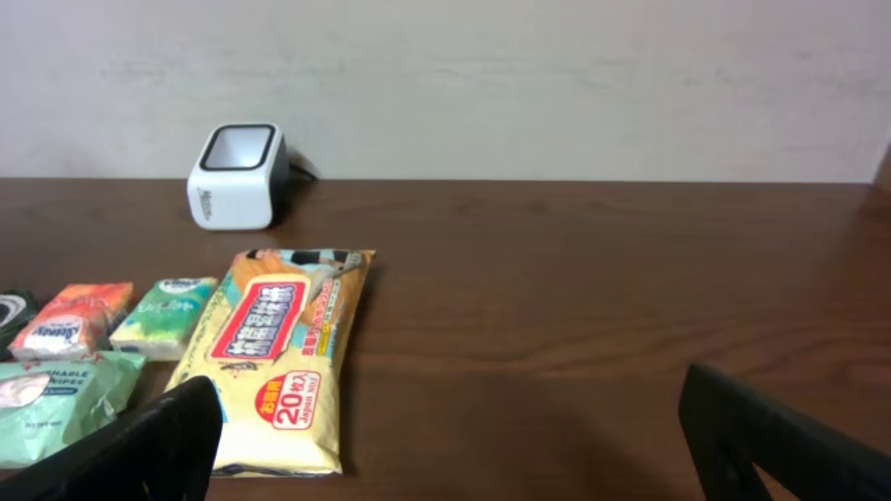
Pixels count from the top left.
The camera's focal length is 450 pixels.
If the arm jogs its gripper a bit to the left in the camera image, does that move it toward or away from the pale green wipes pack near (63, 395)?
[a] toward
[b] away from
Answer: a
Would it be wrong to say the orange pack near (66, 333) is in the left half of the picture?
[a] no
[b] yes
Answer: a
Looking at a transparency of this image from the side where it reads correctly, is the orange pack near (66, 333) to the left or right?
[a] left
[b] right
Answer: a
